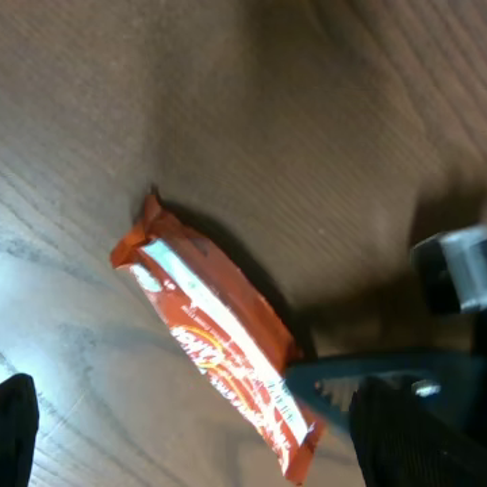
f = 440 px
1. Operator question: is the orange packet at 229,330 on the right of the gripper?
yes
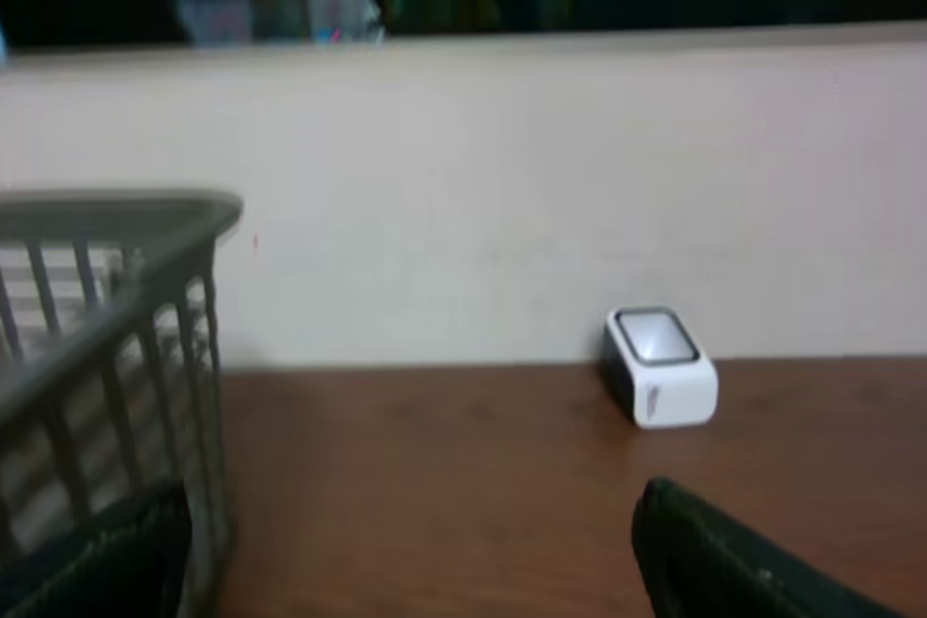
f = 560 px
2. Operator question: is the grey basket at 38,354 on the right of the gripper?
no
